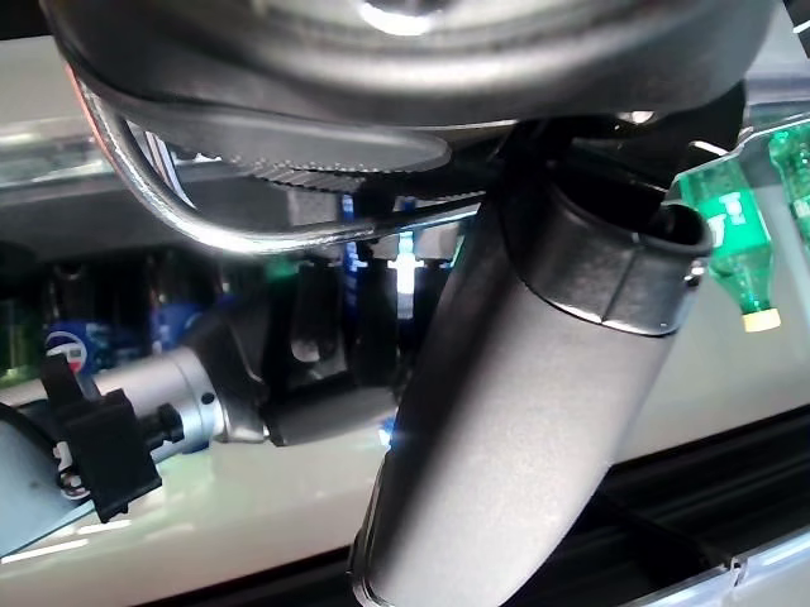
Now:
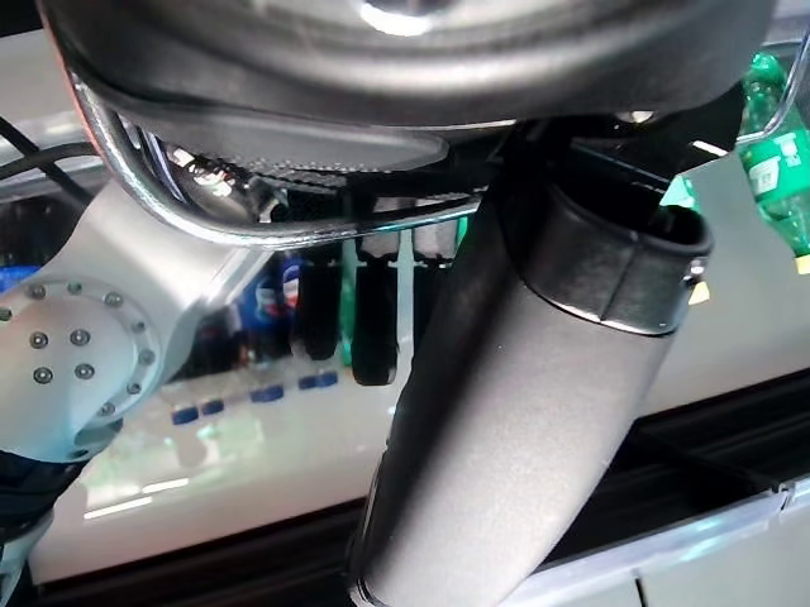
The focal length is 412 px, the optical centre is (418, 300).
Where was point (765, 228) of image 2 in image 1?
[713, 284]
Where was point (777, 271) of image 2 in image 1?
[725, 328]
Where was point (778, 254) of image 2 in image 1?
[726, 311]
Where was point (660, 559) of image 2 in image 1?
out of view
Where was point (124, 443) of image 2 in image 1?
hidden
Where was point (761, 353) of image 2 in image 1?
[713, 406]
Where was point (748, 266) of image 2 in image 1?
[699, 318]
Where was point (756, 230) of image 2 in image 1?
[705, 283]
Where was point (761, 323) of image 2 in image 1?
[712, 375]
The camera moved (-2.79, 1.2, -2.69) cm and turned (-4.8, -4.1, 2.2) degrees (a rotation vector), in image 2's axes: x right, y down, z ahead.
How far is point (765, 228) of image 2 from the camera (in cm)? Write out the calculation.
In image 1: (713, 284)
Lens distortion: small
With the camera's turn undone = (713, 284) rotated by (4.8, 4.1, -2.2) degrees = (761, 235)
Shift in y = 235 - 228 = 7 px, too small to triangulate
Estimated depth ≈ 66.1 cm
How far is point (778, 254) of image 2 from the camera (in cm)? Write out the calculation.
In image 1: (726, 311)
Lens distortion: small
With the camera's turn undone = (726, 311) rotated by (4.8, 4.1, -2.2) degrees = (775, 263)
Shift in y = 263 - 254 = 9 px, too small to triangulate
Estimated depth ≈ 66.3 cm
